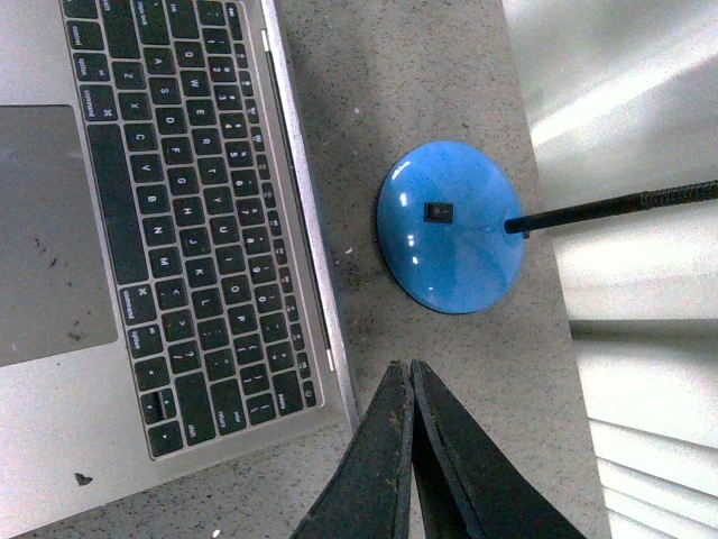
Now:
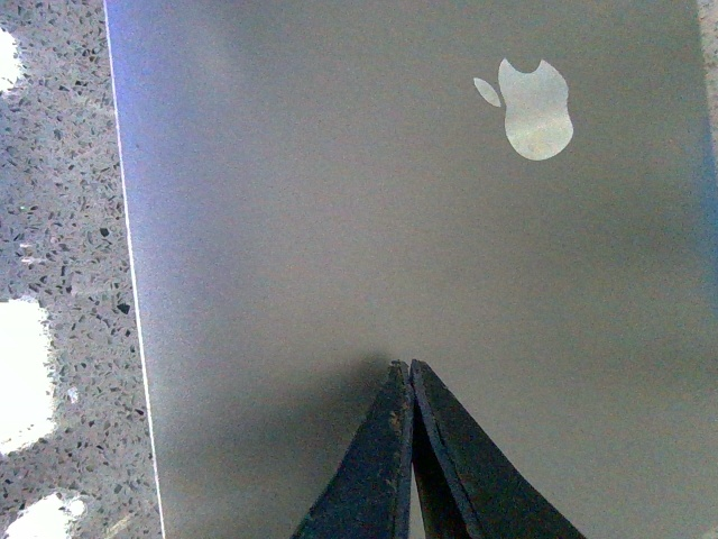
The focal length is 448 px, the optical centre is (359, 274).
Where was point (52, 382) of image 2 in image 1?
out of view
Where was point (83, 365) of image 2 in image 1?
out of view
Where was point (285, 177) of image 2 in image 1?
out of view
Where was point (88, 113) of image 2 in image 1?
out of view
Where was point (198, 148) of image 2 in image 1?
out of view
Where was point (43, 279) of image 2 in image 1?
out of view
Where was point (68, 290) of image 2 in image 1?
out of view
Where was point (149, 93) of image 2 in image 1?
out of view
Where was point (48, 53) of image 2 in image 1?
out of view
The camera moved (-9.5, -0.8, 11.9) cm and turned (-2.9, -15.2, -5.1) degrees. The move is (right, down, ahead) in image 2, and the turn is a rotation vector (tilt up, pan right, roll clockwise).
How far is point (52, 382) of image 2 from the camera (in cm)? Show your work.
Match in image 1: out of view, so can't triangulate
Depth by eye ≈ 12.7 cm
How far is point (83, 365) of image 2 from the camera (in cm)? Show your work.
Match in image 1: out of view, so can't triangulate
Depth by eye ≈ 12.5 cm
